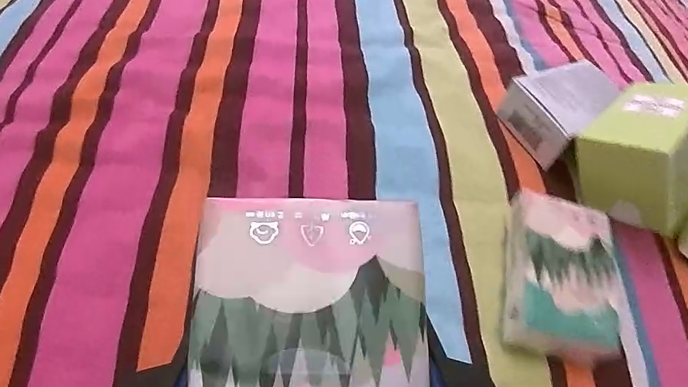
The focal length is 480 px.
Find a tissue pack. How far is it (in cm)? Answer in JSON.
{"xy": [308, 356], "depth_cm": 9.2}
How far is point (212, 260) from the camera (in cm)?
10.1
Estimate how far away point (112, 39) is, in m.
0.271
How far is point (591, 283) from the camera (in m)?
0.175
